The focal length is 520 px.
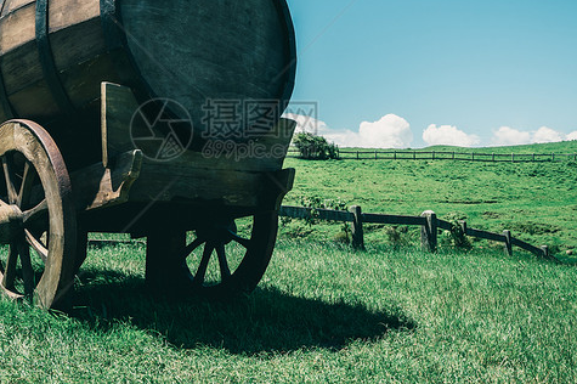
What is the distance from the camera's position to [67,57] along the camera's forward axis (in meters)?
3.19

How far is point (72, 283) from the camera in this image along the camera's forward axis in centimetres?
339

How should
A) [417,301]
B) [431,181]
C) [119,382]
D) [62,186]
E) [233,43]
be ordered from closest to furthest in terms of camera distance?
[119,382], [62,186], [233,43], [417,301], [431,181]

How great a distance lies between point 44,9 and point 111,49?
64 centimetres

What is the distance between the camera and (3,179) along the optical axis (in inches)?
161

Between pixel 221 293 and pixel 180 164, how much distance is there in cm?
166

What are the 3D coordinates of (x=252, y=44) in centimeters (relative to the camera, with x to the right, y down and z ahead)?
(-28, -114, 386)

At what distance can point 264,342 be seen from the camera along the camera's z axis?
366 centimetres

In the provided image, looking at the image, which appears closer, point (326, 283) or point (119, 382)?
point (119, 382)

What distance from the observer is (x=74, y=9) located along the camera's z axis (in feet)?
10.2

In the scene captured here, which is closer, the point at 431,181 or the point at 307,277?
the point at 307,277

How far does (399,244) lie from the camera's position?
12.1 m

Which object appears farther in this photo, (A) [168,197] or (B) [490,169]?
(B) [490,169]

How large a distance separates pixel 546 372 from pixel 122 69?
3.15 metres

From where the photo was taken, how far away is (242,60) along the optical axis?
12.4 ft

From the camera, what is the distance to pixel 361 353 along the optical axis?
3520mm

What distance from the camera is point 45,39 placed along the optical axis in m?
3.19

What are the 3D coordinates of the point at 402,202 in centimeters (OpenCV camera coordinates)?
(569, 40, 2758)

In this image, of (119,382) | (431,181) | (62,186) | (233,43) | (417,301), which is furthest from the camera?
(431,181)

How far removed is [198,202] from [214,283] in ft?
5.96

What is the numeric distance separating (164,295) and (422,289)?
2.72m

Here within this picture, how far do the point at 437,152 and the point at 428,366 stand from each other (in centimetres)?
5727

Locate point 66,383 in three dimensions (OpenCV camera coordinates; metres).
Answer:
(-1.11, 0.94, 2.57)
